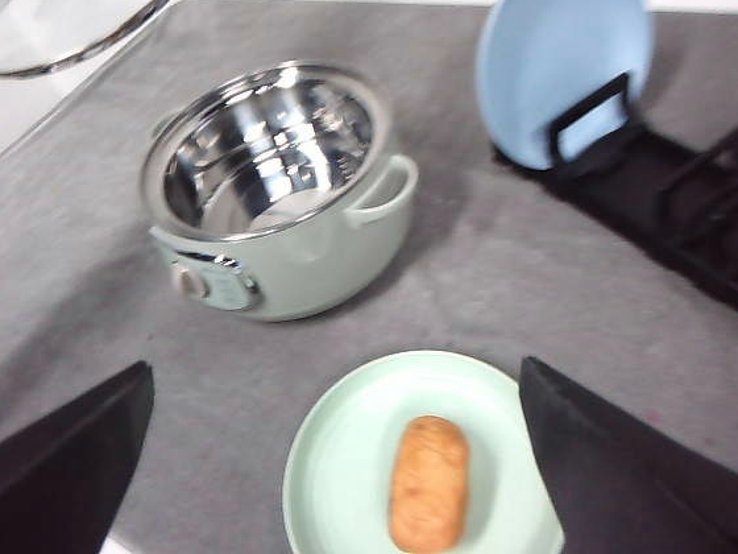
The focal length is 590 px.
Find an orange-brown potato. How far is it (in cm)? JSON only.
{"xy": [428, 488], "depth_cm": 39.6}
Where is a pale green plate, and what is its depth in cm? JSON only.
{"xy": [335, 495], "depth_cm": 44.7}
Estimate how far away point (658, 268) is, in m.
0.51
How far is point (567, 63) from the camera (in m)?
0.58
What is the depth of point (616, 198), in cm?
56.2
